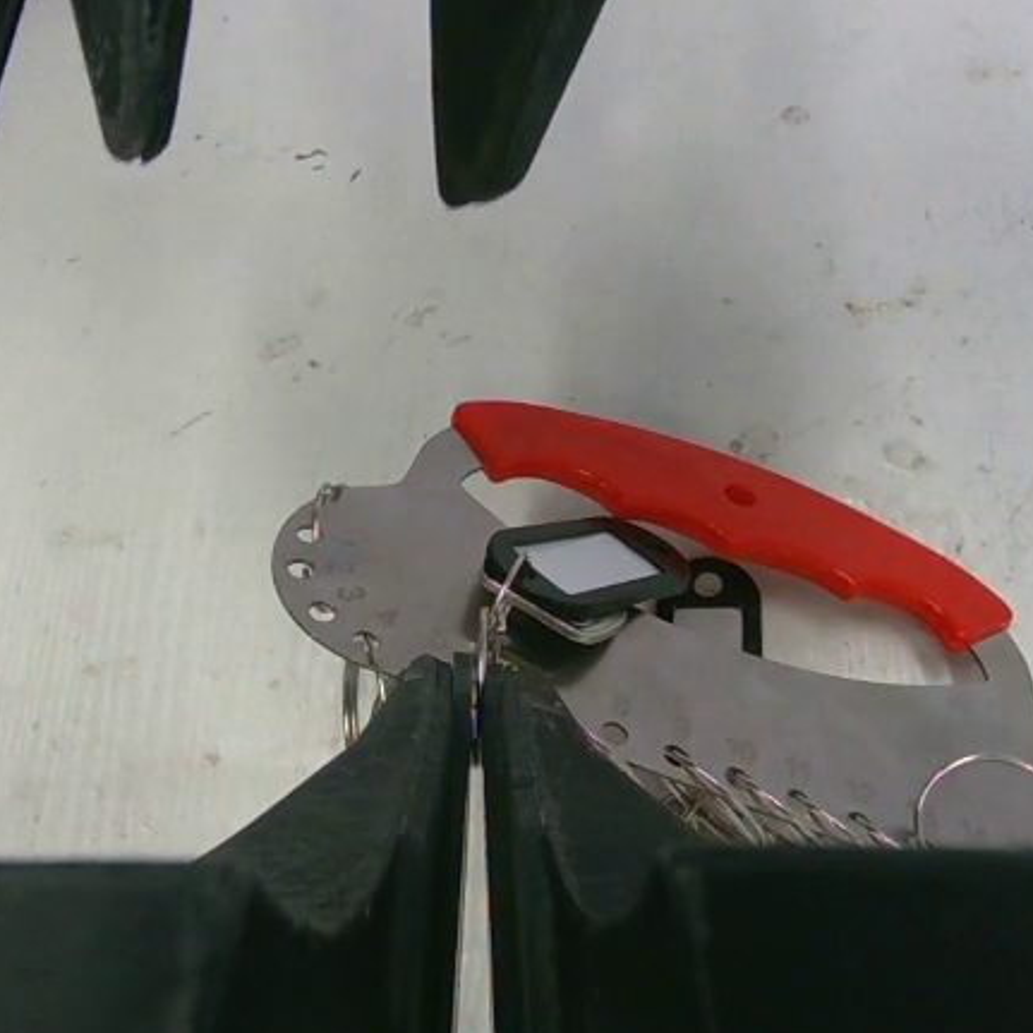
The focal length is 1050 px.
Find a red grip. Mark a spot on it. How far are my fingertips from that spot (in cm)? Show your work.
Where the fingertips would meet: at (474, 692), depth ≈ 14.9 cm
Red grip: at (662, 480), depth ≈ 20.4 cm
Ahead = object depth − fingertip depth = 20.4 − 14.9 = 5.5 cm
Right of the fingertips ≈ 3.6 cm
Down from the fingertips ≈ -3.5 cm
Straight-line distance = √(ahead² + right² + down²) = √(5.5² + 3.6² + (-3.5)²) = 7.4 cm
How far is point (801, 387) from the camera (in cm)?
23.7
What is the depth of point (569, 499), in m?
0.233
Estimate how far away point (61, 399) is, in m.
0.272
